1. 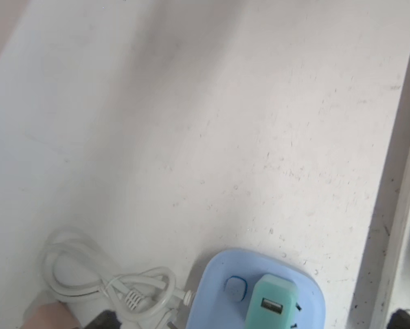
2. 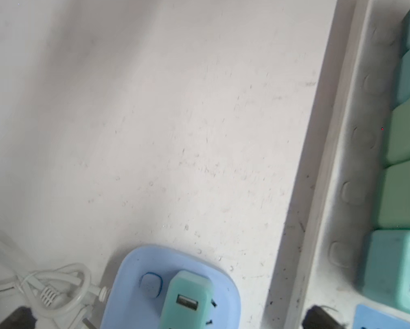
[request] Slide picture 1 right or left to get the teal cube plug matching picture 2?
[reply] Left.
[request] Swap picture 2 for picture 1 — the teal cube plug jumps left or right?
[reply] Right.
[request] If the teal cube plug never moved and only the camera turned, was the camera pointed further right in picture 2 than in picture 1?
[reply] Yes.
